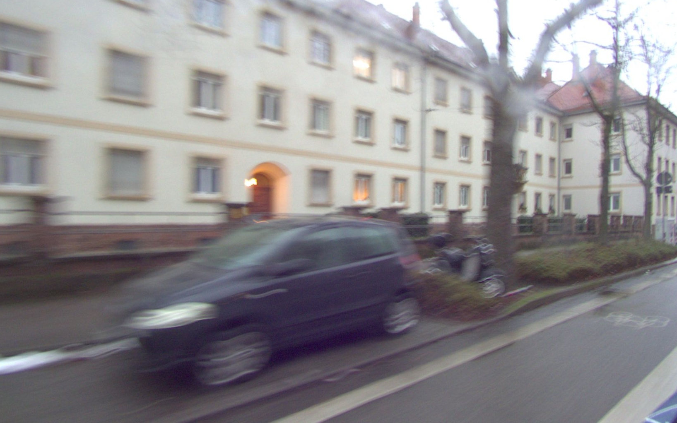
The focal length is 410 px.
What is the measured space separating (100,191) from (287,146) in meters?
7.21

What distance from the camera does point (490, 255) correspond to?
27.2 feet

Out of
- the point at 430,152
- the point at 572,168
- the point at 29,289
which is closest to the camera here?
the point at 29,289

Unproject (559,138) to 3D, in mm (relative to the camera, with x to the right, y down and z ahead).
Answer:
(18737, -5995, 35497)

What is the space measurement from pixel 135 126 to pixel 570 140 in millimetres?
34756

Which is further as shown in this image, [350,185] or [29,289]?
[350,185]

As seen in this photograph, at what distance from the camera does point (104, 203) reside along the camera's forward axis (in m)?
12.6

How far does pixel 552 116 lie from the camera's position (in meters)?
34.6

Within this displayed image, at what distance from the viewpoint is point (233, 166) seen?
1550cm

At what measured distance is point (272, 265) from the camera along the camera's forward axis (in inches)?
164

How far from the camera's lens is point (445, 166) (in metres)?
24.6

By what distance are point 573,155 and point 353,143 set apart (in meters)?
25.0

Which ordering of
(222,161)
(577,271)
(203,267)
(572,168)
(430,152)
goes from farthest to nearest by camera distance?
1. (572,168)
2. (430,152)
3. (222,161)
4. (577,271)
5. (203,267)

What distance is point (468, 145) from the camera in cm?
2651

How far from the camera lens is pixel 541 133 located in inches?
1310

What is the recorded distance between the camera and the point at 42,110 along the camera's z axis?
11568 mm

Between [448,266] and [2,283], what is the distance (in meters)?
7.65

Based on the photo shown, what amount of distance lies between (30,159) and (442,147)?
20.1 m

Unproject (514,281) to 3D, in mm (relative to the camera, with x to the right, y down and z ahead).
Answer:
(3491, 1336, 8241)

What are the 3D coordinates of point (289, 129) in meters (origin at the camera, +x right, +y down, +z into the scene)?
(-2.05, -3.32, 17.22)

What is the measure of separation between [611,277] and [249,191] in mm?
12143

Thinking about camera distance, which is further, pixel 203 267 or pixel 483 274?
pixel 483 274

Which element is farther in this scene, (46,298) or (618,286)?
(618,286)
